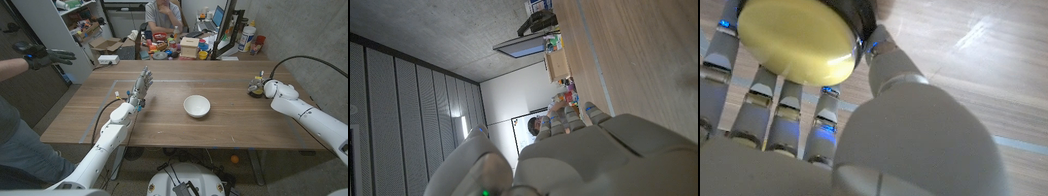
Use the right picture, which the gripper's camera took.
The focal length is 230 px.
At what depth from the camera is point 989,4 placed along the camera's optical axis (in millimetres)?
137

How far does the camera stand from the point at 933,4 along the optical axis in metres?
0.138

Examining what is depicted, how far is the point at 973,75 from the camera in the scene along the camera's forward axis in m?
0.191

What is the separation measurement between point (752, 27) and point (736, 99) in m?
0.228

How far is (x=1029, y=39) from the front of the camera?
157 millimetres

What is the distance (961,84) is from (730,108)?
12.45 inches

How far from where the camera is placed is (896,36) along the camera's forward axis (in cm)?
16.2

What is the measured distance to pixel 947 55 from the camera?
173 millimetres

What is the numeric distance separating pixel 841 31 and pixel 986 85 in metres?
0.137

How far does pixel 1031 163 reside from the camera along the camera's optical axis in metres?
0.338

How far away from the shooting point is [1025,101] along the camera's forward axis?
215mm

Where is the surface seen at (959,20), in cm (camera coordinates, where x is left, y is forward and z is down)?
(-4.8, 14.7, -4.2)

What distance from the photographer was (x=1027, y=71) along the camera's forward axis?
0.597 feet

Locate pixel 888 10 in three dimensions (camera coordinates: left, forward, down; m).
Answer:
(-0.008, 0.142, -0.049)

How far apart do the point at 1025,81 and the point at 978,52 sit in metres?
0.048

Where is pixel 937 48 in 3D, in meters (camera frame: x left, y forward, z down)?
(-0.041, 0.168, -0.031)

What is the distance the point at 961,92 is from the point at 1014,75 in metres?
0.037
